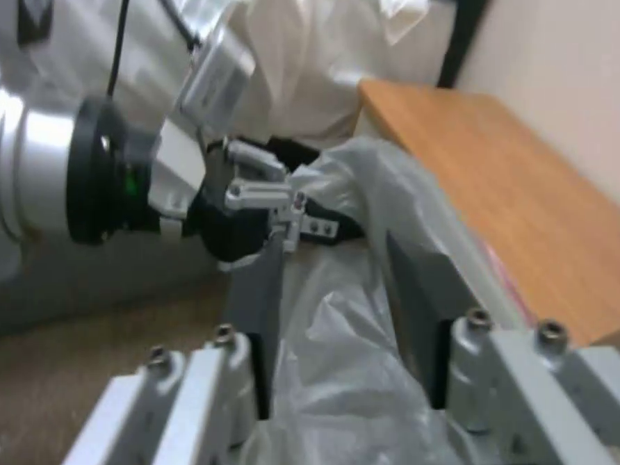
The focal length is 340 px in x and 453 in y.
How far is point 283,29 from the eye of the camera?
0.372 metres

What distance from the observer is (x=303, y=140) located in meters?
0.612

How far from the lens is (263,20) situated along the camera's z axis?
329 millimetres

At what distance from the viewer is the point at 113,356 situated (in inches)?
23.75
